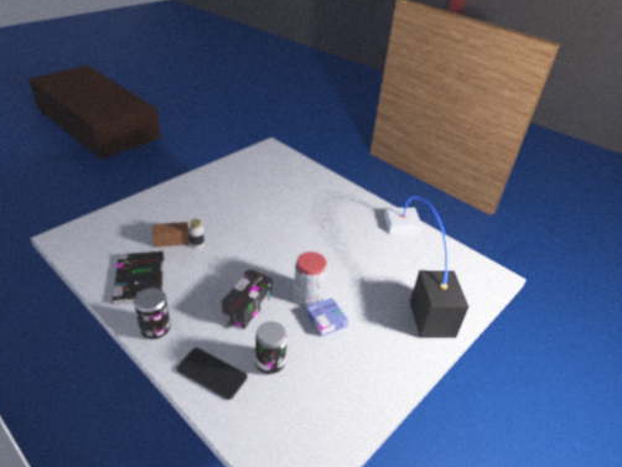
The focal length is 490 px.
1. Which has more distance from the camera: the spot at pixel (170,195) or the jar at (270,347)?
The spot at pixel (170,195)
2. How far is the box at (247,299) from where the picture was taken?
About 1.23 m
3. What distance is the spot at pixel (345,320) from the camera at?
About 1.25 m
4. Which object has the greater depth, the spot at pixel (465,302) or the spot at pixel (385,455)?
The spot at pixel (385,455)
5. Which is farther from the spot the photo was taken from, the spot at pixel (280,333) or the spot at pixel (306,248)?
The spot at pixel (306,248)
6. What's the depth to the spot at pixel (445,326)?
About 1.24 m
7. I'd like to know the distance between the box at (247,299) and the jar at (270,347).
About 0.18 m
